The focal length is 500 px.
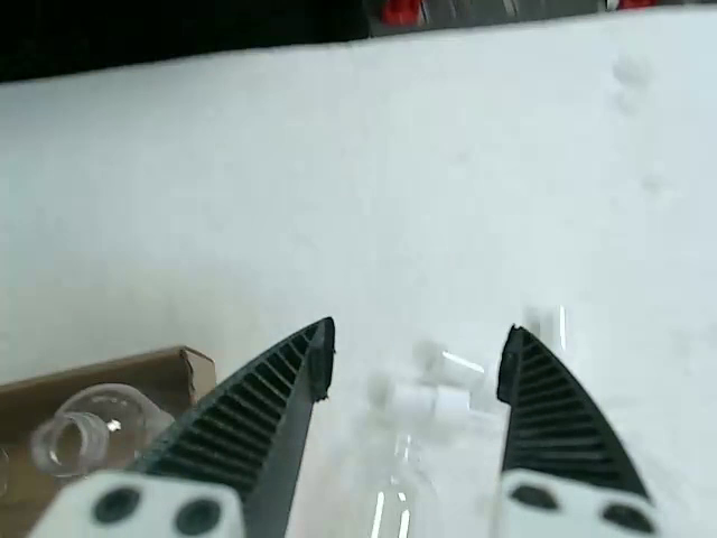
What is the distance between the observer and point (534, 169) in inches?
13.90

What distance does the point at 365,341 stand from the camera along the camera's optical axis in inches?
11.97

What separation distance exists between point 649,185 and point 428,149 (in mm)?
154

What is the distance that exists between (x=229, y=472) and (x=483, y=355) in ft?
0.777

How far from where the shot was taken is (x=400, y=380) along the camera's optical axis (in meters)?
0.295

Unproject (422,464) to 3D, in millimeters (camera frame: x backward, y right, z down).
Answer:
(-278, 30, 107)

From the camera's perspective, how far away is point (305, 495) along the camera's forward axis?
272 mm

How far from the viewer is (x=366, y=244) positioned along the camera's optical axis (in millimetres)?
328

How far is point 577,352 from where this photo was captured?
0.303 metres

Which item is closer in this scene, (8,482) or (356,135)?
(8,482)

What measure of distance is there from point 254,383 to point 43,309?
0.869 feet

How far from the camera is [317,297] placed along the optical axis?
0.314 m

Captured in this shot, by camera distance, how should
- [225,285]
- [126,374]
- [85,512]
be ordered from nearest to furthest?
[85,512] → [126,374] → [225,285]

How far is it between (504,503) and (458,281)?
252mm

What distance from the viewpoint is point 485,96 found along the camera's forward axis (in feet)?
1.237

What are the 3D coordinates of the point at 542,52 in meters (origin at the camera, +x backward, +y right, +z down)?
(-0.395, 0.136, -0.169)

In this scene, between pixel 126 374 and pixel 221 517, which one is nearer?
pixel 221 517
